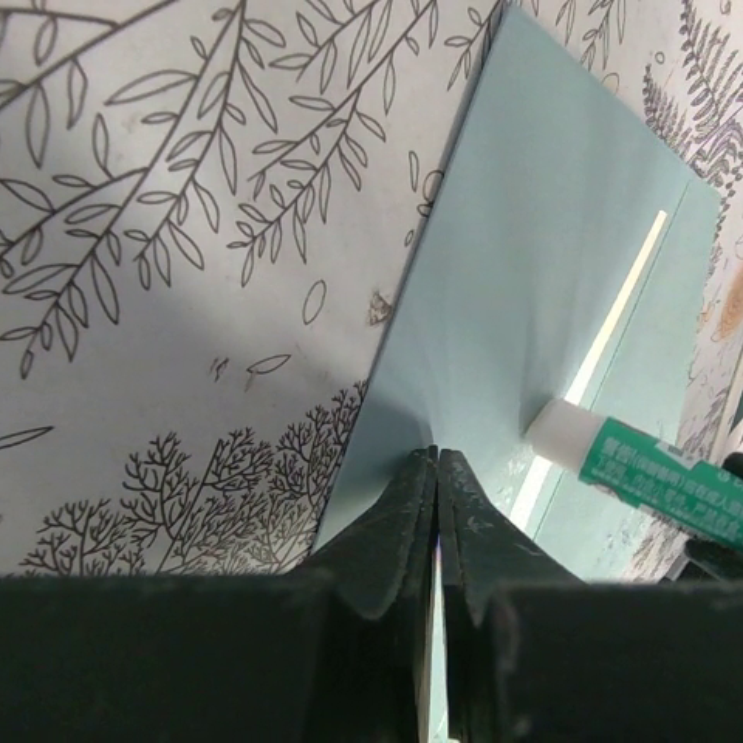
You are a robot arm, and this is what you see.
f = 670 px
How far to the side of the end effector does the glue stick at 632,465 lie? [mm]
50 mm right or so.
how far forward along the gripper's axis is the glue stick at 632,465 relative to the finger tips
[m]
About 0.010 m, forward only.
